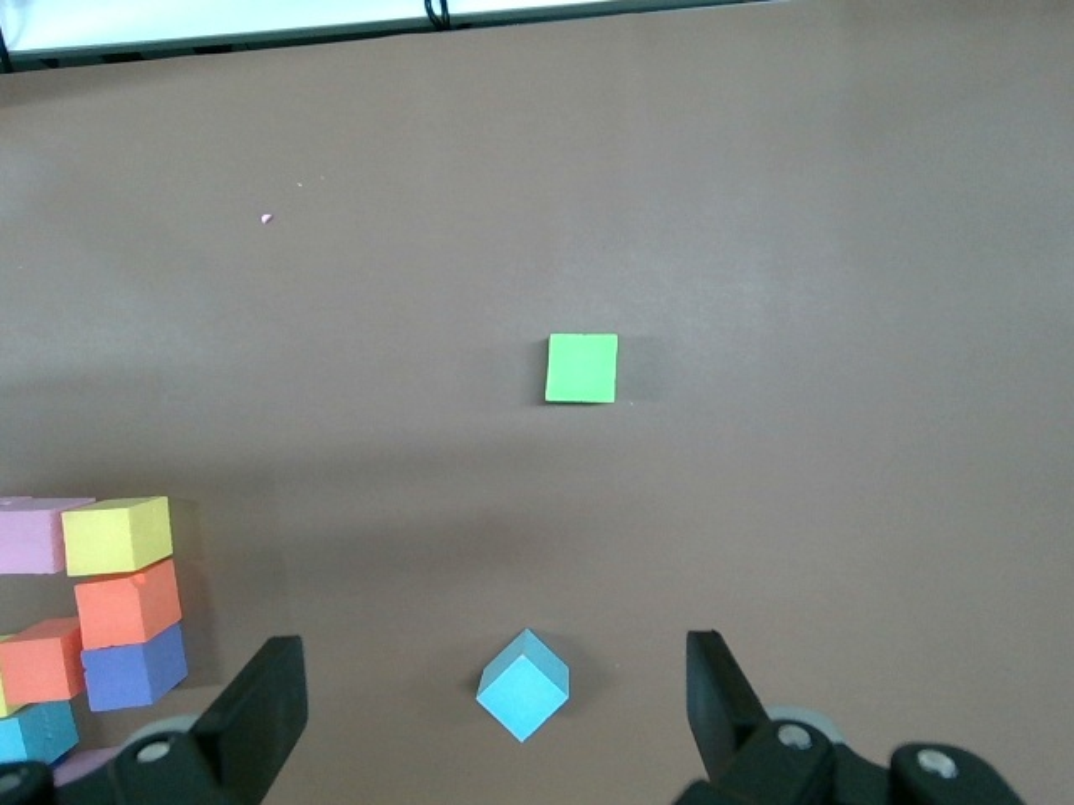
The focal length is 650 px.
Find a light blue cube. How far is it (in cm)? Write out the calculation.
Location: (524, 688)
Opposite edges: (493, 716), (554, 656)
Apparent size = sqrt((554 - 493)**2 + (716 - 656)**2) = 86 px
Actual size ~ 7.6 cm
Depth = focal length * actual size / apparent size = 650 * 7.6 / 86 = 57.4 cm
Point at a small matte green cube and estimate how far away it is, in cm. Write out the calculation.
Location: (579, 356)
Opposite edges: (547, 368), (615, 368)
Apparent size = 615 - 547 = 68 px
Actual size ~ 5.8 cm
Depth = focal length * actual size / apparent size = 650 * 5.8 / 68 = 55.4 cm
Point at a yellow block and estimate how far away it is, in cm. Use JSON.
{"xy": [109, 535], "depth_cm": 57.8}
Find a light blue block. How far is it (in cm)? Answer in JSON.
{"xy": [39, 733], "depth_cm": 61.9}
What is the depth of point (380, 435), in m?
0.630
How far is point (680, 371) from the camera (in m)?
0.615
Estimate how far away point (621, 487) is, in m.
0.624
